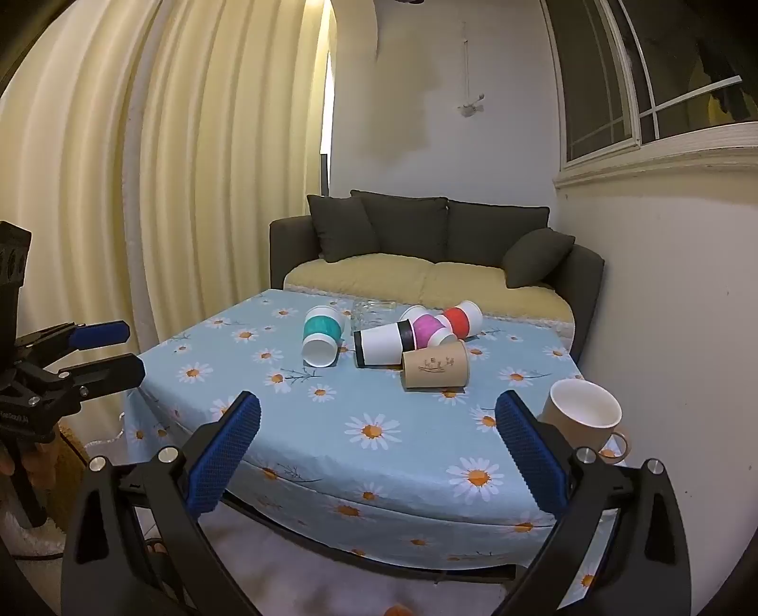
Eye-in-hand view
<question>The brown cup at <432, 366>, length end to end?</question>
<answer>~9.1 cm</answer>
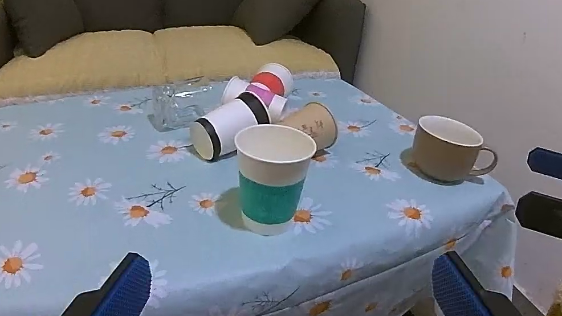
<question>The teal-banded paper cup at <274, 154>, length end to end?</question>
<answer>~10.8 cm</answer>
